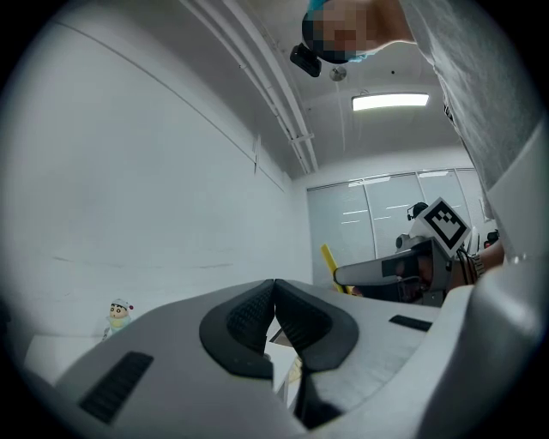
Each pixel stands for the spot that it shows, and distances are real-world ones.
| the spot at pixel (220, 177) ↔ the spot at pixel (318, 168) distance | 2.04 metres. |
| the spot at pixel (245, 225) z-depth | 1.08 metres. |
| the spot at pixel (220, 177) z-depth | 0.89 metres. |
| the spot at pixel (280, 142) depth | 2.15 metres. |
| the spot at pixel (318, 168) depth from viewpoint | 2.34 metres. |
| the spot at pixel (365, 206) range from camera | 1.83 metres. |
